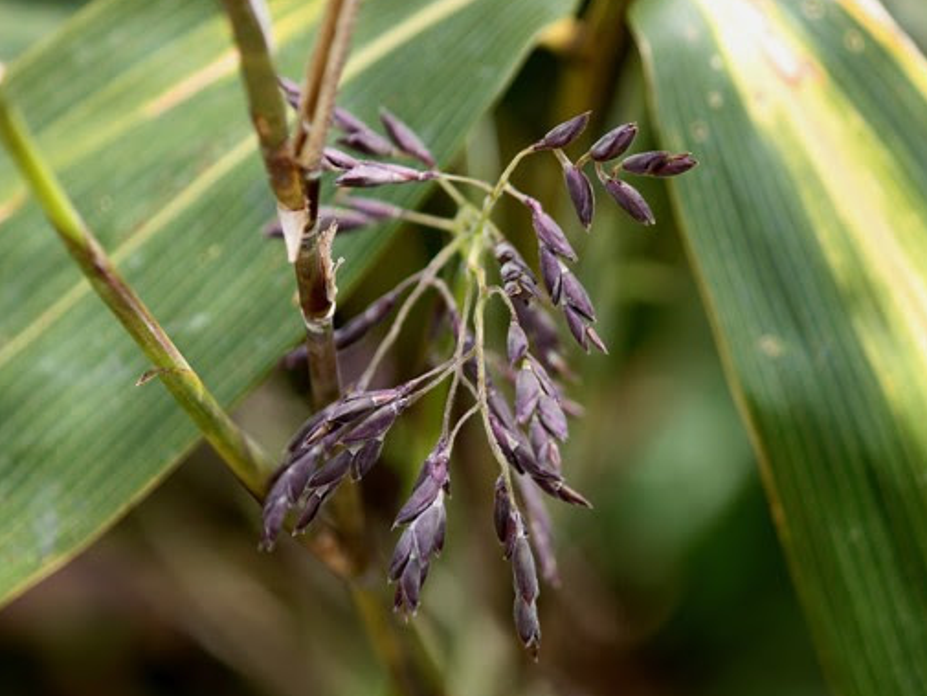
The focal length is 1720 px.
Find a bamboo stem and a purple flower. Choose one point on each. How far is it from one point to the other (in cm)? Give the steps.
Bamboo stem: at (96, 254), depth ≈ 22.1 cm
Purple flower: at (380, 175), depth ≈ 23.6 cm
Difference in the image plane ≈ 3.8 cm
Depth difference = 23.6 − 22.1 = 1.5 cm
Distance = √(difference in the image plane² + depth difference²) = √(3.8² + 1.5²) = 4.1 cm
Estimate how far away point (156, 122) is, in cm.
32.1
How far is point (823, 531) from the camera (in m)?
0.285
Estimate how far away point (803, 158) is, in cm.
30.6
